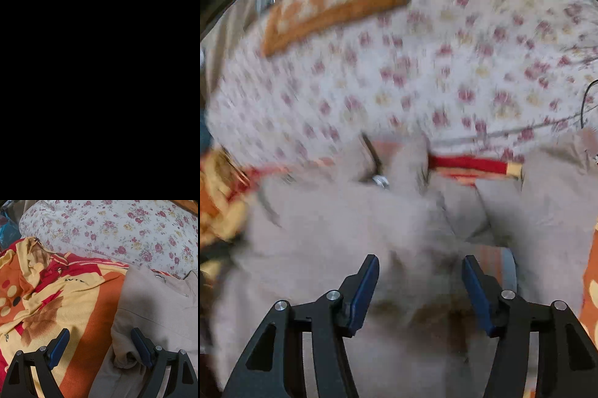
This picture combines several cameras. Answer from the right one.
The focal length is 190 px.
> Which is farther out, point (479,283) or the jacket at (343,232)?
the jacket at (343,232)
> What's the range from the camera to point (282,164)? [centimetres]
roughly 39 cm
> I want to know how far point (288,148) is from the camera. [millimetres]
roughly 369 mm
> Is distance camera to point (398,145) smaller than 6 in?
no
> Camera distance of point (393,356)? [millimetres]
roughly 112 mm
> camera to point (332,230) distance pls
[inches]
roughly 8 in
